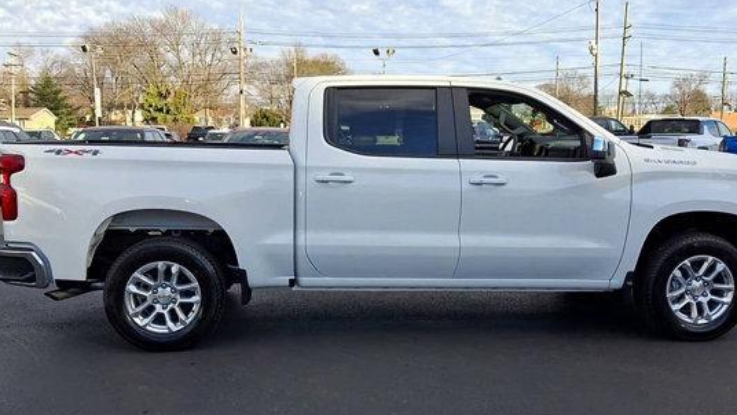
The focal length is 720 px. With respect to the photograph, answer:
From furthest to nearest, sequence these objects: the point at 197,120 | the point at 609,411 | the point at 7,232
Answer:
the point at 197,120 → the point at 7,232 → the point at 609,411

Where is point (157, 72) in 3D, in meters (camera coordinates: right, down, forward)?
(-22.29, -14.31, 76.90)

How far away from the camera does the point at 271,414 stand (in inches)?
161

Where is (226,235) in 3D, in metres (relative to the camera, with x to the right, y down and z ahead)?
(-1.05, 0.21, 5.36)

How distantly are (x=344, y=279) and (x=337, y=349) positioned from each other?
1.71 ft

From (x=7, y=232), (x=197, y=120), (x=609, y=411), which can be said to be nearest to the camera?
(x=609, y=411)

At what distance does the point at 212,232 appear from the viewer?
17.7ft

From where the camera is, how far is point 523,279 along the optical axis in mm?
5275

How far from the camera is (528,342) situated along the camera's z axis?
17.8 ft

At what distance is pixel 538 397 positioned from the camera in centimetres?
431

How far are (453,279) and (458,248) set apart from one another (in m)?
0.25

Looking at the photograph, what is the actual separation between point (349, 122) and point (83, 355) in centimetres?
253

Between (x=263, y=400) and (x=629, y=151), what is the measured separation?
3147 mm

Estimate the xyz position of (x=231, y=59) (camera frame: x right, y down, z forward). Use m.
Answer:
(-14.61, -15.80, 77.61)

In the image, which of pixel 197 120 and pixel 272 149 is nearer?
pixel 272 149

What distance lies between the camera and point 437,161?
16.9 feet

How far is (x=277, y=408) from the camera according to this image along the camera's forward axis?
418cm

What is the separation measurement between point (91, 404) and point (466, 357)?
96.7 inches

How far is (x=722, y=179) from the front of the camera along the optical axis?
5.24m

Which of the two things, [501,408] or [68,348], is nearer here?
[501,408]

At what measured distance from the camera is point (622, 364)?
4.89 m

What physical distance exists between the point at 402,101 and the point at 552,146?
1.18 meters

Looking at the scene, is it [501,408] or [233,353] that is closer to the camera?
[501,408]
